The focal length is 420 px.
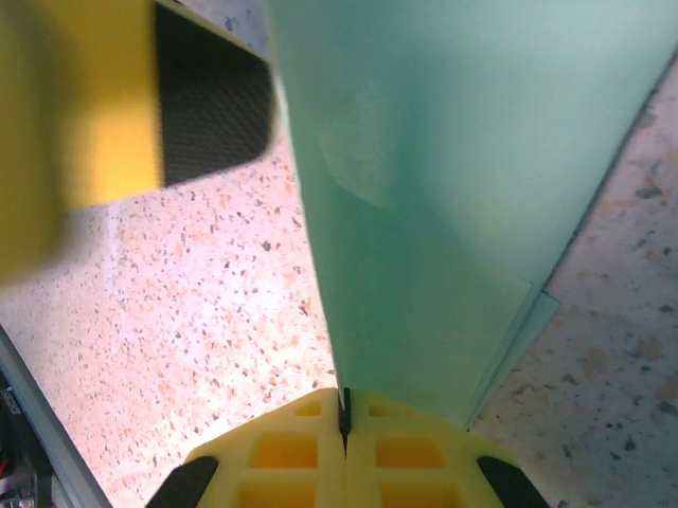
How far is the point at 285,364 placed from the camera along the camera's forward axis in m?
0.130

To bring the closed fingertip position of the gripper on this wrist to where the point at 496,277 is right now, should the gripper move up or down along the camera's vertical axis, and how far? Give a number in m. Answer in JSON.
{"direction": "up", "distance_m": 0.031}

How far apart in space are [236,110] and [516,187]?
54mm

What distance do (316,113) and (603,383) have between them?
0.091m

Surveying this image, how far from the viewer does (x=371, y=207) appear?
104mm

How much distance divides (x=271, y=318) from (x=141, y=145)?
75 mm

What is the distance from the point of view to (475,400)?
9.0 centimetres

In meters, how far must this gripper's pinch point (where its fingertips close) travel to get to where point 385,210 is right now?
0.048

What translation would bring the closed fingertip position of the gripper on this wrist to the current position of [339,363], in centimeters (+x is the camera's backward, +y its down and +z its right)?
(-2.2, -0.6, -0.2)

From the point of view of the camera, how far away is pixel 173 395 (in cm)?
18.1

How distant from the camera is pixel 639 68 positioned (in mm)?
67

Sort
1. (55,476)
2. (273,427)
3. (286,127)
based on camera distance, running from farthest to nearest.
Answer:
(55,476) > (286,127) > (273,427)

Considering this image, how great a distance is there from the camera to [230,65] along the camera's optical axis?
63mm

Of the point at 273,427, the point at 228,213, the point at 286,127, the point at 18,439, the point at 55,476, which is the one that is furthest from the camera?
the point at 18,439

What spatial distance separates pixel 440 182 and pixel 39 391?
374mm

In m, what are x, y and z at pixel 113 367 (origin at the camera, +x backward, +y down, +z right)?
(-0.222, 0.059, -0.123)

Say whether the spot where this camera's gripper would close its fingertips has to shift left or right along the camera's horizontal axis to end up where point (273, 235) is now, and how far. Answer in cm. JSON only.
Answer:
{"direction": "left", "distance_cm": 2.2}

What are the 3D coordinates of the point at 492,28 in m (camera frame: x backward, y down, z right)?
(-0.080, -0.045, 0.030)

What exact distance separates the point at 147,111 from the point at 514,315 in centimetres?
7.7

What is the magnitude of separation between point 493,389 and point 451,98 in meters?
0.062

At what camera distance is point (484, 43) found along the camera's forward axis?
0.081m

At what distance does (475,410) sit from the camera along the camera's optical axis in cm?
9.0

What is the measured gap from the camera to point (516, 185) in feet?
0.265

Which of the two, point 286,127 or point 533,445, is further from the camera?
point 286,127

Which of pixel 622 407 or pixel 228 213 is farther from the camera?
pixel 228 213

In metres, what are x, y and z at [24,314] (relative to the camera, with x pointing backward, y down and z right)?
(-0.337, 0.046, -0.259)
